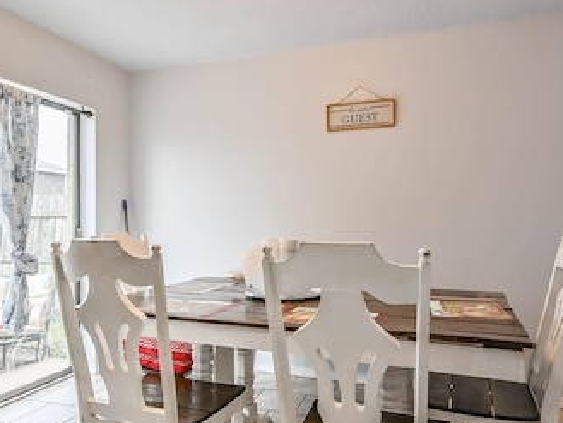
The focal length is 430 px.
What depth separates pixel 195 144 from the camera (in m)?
3.56

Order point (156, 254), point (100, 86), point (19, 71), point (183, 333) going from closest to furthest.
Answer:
point (156, 254) → point (183, 333) → point (19, 71) → point (100, 86)

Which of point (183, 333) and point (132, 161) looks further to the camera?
point (132, 161)

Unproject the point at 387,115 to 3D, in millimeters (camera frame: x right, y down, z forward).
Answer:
(743, -671, 3028)

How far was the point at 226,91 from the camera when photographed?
347 centimetres

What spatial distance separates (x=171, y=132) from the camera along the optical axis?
11.9 ft

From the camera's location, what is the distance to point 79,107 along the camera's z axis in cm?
326

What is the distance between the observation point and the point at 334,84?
3167 millimetres

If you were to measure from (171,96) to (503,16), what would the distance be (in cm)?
252

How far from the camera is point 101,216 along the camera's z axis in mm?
3436

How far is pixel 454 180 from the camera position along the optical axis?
2.89 metres

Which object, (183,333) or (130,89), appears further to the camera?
(130,89)

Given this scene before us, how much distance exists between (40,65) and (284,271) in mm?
2623

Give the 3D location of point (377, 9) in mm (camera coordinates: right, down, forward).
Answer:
(589, -1242, 2656)

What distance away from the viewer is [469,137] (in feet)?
9.39

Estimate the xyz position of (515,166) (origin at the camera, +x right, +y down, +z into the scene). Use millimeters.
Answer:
(1500, -284, 2769)

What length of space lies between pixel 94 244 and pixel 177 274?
2.24 m

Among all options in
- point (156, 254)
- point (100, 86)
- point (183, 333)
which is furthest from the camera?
point (100, 86)

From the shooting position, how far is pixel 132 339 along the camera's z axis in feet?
4.74

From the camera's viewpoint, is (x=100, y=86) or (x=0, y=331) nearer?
(x=0, y=331)

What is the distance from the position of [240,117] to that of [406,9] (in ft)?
4.66

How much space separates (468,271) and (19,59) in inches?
126

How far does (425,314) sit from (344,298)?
21 cm
